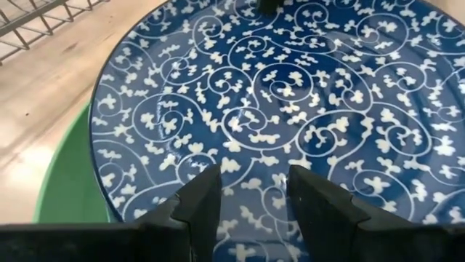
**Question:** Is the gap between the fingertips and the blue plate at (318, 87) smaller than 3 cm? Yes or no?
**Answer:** no

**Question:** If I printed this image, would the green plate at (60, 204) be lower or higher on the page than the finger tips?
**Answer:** The green plate at (60, 204) is lower in the image.

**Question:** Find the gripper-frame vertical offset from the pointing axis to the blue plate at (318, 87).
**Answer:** It's 3.4 cm up.

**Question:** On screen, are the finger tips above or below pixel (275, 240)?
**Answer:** The finger tips appear above pixel (275, 240) in the photo.

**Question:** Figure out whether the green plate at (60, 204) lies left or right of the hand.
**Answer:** Left, I think.

